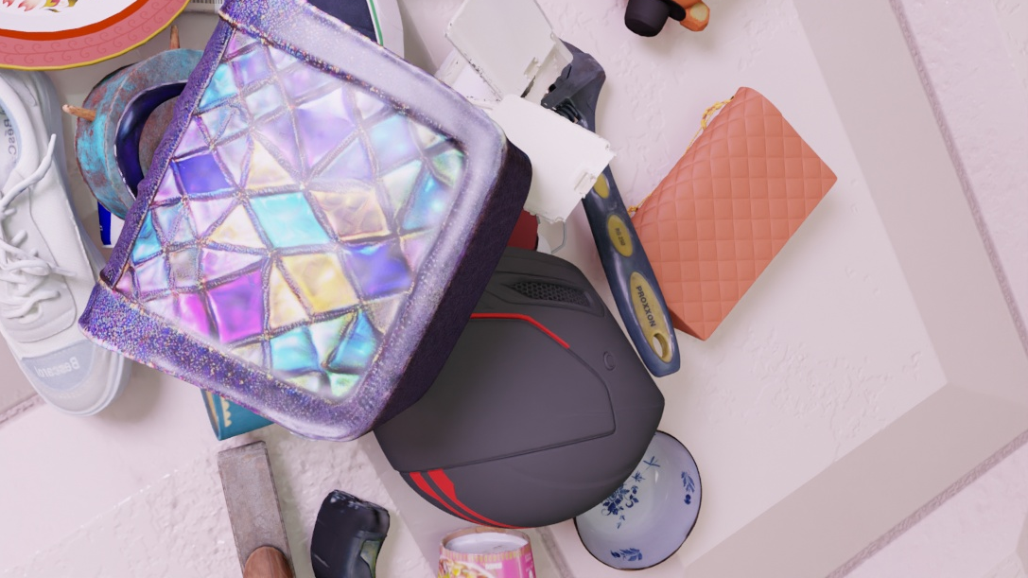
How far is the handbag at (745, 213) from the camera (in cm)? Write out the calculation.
Edges: (814, 151), (673, 325)
Actual span ≈ 18.0 cm
Apparent span = √((814 - 673)² + (325 - 151)²) = 224 px
Focal length ≈ 870 px
Depth = focal length · actual span / apparent span = 870 · 18.0 / 224 = 69.9 cm
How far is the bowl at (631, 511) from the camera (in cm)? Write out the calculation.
Edges: (691, 454), (594, 557)
Actual span ≈ 11.5 cm
Apparent span = √((691 - 594)² + (557 - 454)²) = 141 px
Depth = focal length · actual span / apparent span = 870 · 11.5 / 141 = 71.0 cm
